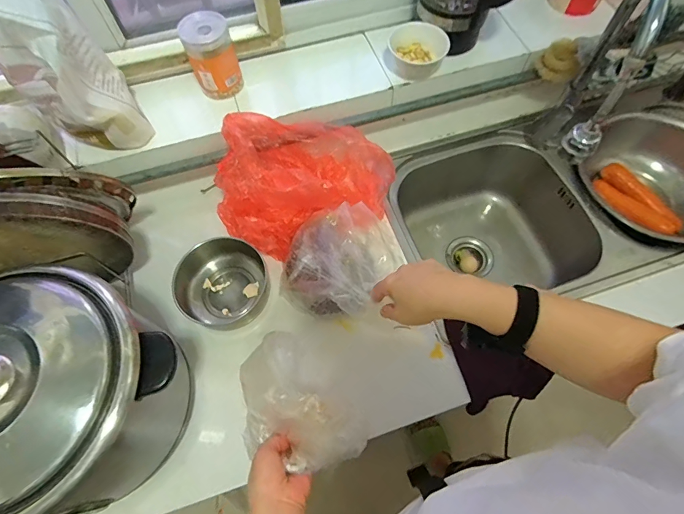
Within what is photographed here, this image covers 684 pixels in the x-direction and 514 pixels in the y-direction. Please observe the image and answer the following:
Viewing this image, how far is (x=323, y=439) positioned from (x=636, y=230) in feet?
2.166

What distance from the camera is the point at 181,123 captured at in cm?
85.6

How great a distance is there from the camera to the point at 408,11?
2.595 ft

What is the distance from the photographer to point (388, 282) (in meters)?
0.481

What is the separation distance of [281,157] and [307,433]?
18.39 inches

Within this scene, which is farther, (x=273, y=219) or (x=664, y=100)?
(x=664, y=100)

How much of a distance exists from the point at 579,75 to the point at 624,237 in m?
0.305

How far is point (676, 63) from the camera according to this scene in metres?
0.757

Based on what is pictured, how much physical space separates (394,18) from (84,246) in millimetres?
720

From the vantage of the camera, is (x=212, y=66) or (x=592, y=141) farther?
(x=212, y=66)

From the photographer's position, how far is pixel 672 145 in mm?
823

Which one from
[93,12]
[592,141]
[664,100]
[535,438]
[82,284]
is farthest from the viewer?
[535,438]

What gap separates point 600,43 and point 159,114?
0.842 metres

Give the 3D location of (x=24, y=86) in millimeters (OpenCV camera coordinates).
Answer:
(-480, -258, 588)

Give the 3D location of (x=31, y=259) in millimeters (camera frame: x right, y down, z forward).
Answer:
(-428, 4, 536)

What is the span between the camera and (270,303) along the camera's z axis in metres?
0.661

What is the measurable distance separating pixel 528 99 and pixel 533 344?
25.04 inches

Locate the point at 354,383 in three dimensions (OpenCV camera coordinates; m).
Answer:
(0.020, 0.197, 0.607)

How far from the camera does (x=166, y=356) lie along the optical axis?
44.6 cm

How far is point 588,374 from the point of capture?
0.374 m

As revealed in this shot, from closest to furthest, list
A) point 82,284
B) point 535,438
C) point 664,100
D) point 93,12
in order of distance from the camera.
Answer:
1. point 82,284
2. point 93,12
3. point 664,100
4. point 535,438

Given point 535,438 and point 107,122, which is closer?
point 107,122

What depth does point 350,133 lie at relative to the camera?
26.90 inches
